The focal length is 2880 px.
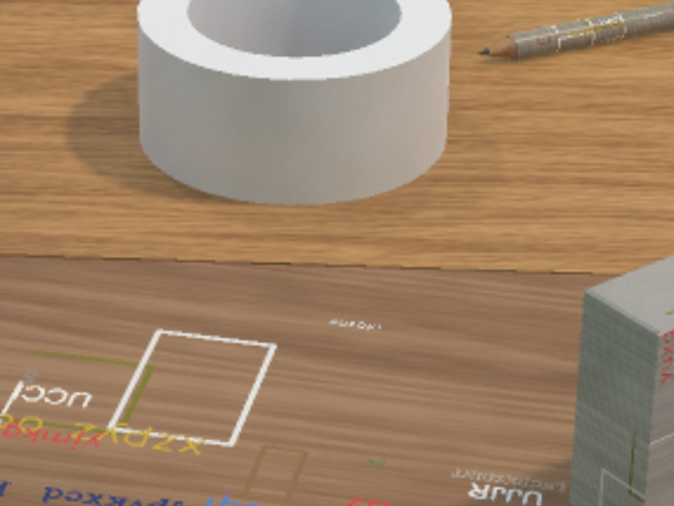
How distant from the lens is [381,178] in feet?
3.279

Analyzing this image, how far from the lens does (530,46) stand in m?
1.094

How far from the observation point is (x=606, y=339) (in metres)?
0.802

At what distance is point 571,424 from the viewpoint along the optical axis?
2.878 ft
